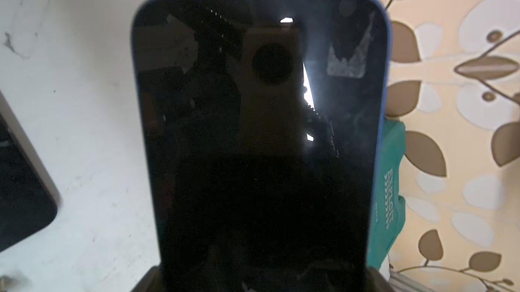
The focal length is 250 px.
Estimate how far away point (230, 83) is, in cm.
7.9
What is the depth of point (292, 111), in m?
0.079
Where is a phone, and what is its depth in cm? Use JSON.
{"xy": [261, 69], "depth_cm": 7.7}
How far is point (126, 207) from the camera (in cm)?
21.0
